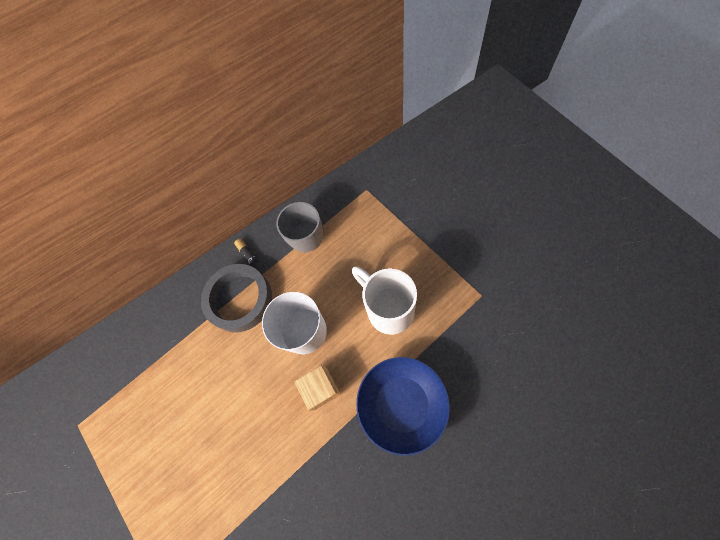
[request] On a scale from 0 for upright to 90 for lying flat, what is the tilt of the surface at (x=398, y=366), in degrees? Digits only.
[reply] 35
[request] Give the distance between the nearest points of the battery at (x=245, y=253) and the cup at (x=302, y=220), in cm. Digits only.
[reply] 5.5
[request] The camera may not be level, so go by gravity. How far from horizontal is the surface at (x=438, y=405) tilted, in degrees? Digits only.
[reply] 52
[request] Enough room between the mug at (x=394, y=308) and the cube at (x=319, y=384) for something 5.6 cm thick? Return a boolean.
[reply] True
